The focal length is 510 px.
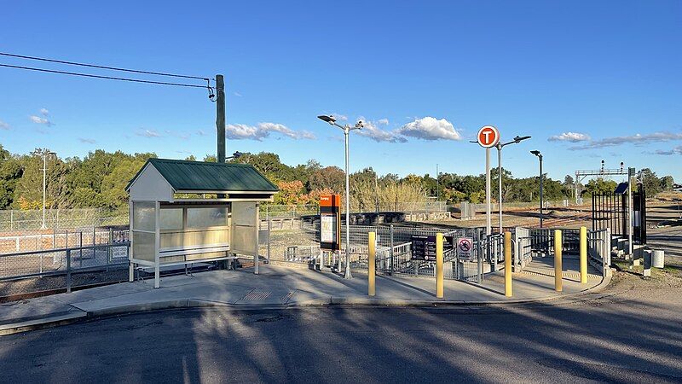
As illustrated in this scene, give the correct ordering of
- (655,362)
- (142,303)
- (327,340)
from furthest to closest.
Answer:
(142,303), (327,340), (655,362)

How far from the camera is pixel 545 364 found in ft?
22.5

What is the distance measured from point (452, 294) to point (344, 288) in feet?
8.83

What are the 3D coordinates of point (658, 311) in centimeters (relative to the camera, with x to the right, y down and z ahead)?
(657, 246, 1045)

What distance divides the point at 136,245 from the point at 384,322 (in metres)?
7.63

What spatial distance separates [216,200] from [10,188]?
194 ft

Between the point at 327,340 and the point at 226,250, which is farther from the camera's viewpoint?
the point at 226,250

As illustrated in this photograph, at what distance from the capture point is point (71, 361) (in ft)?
23.7

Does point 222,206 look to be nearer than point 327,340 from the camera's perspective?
No

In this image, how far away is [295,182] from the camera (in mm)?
66875

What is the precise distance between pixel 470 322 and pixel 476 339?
1188 mm

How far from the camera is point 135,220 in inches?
541

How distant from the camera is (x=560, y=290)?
40.0ft

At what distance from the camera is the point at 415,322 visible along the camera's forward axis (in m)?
9.48

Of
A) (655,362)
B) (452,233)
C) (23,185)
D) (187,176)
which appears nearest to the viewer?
(655,362)

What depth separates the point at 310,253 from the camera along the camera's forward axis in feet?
66.6

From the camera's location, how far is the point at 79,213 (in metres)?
37.2

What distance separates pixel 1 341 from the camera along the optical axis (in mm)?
8367

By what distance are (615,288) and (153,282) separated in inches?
471

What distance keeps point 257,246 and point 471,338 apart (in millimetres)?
7994

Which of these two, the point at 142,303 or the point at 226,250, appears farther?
the point at 226,250

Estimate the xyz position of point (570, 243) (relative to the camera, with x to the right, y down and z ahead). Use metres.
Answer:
(9.28, 2.08, 20.41)

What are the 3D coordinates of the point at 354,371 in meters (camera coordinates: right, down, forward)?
(0.17, 2.37, 6.67)
